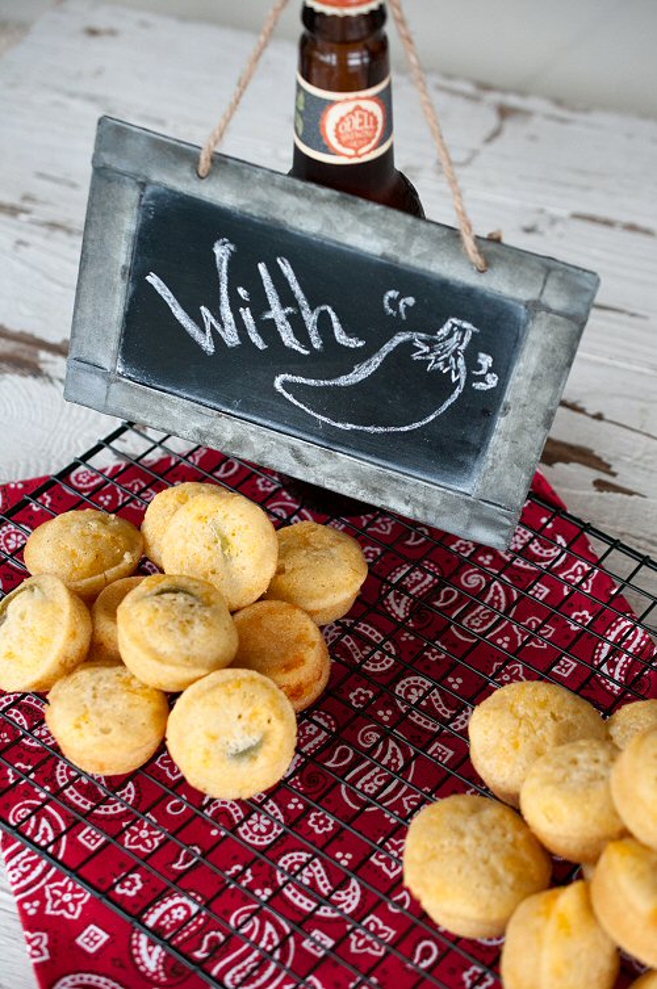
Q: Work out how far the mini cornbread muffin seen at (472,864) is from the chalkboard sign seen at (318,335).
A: 0.18m.
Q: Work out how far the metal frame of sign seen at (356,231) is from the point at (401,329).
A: 0.04m.
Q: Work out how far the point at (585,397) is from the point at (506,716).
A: 0.24m.
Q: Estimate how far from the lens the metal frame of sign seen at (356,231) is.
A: 0.57m.
